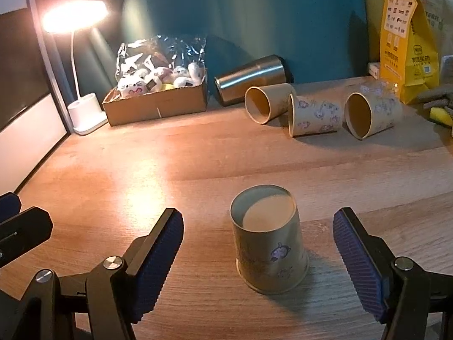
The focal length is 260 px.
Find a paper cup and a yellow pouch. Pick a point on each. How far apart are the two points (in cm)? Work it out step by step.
Paper cup: at (272, 260), depth ≈ 19.5 cm
Yellow pouch: at (408, 53), depth ≈ 43.2 cm
Gap in the image plane ≈ 39.4 cm
Depth gap = 43.2 - 19.5 = 23.7 cm
Straight-line distance = √(gap in the image plane² + depth gap²) = √(39.4² + 23.7²) = 46.0 cm
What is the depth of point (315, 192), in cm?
32.4
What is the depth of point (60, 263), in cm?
24.5
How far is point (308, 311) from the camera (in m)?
0.194
